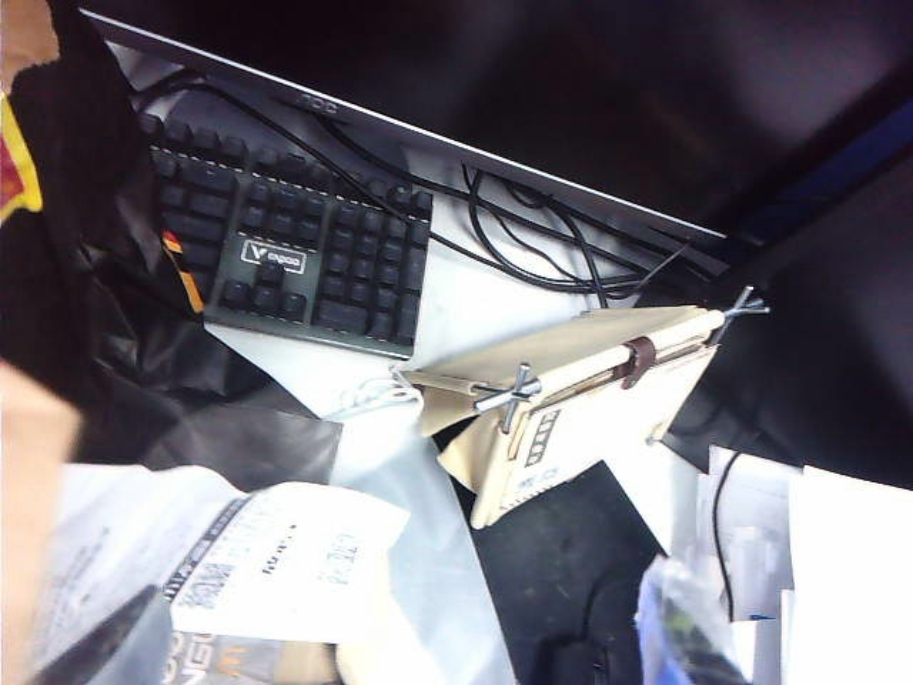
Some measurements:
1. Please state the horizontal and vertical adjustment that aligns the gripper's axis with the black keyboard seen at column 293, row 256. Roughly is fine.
left 12 cm and down 11 cm
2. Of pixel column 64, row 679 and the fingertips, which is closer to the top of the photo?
the fingertips
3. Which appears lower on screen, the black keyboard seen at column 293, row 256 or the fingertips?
the fingertips
